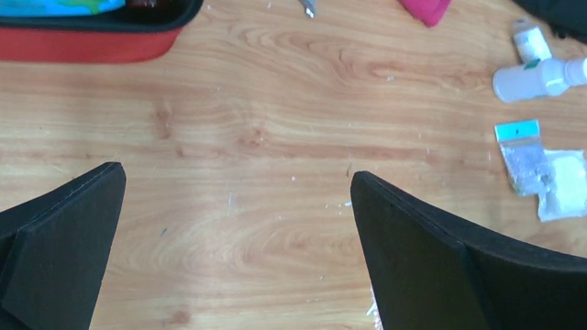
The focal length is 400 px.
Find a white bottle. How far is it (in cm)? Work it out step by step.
Location: (537, 79)
Edges: (544, 59), (549, 96)
Size in the image = sqrt((549 - 544)^2 + (96 - 59)^2) = 37 px
True size ≈ 4.3 cm
Depth = focal length * true size / size in the image = 400 * 4.3 / 37 = 46.5 cm
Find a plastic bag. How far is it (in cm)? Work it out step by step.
Location: (566, 202)
Edges: (567, 150), (567, 217)
Size in the image = 217 - 150 = 67 px
True size ≈ 9.0 cm
Depth = focal length * true size / size in the image = 400 * 9.0 / 67 = 53.7 cm
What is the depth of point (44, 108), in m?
0.312
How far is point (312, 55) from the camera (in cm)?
41.2
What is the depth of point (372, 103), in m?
0.436
